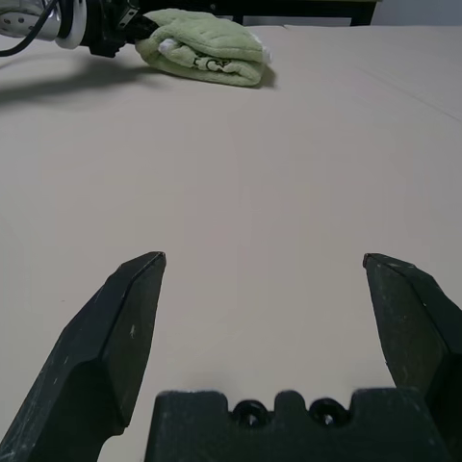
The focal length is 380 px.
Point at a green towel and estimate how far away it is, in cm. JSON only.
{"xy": [205, 47], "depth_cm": 45.9}
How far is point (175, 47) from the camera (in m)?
0.47
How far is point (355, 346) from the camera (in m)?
0.20
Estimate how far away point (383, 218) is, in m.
0.28
